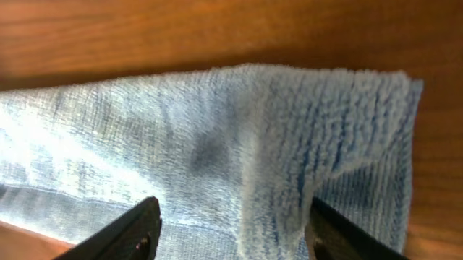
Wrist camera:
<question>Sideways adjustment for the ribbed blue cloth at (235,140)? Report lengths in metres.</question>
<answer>Right 0.003 m.</answer>
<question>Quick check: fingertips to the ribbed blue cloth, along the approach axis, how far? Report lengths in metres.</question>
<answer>About 0.021 m.</answer>
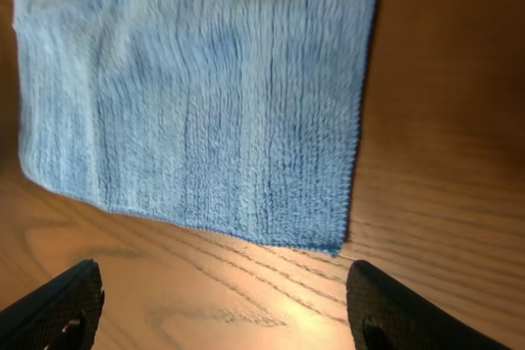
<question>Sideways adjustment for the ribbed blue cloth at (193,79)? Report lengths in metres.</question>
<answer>Left 0.017 m.</answer>
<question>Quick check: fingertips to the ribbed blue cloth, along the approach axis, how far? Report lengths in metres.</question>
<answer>About 0.131 m.</answer>
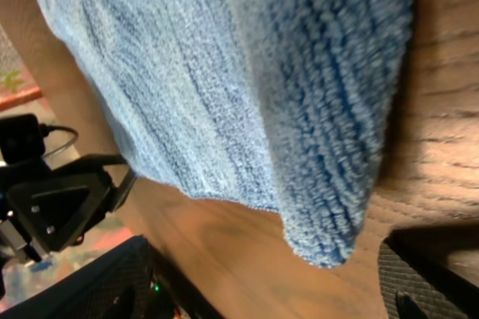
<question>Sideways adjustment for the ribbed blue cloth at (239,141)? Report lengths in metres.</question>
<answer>Left 0.010 m.</answer>
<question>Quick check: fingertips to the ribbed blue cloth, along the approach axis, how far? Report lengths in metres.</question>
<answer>About 0.038 m.</answer>
